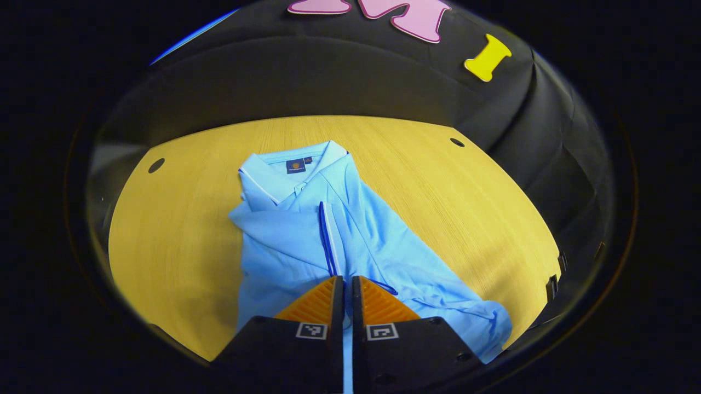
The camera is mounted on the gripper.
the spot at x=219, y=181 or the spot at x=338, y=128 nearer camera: the spot at x=219, y=181
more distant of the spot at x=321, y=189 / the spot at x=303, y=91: the spot at x=303, y=91
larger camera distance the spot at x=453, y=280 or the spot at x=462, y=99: the spot at x=462, y=99
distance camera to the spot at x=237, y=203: 19.5 centimeters
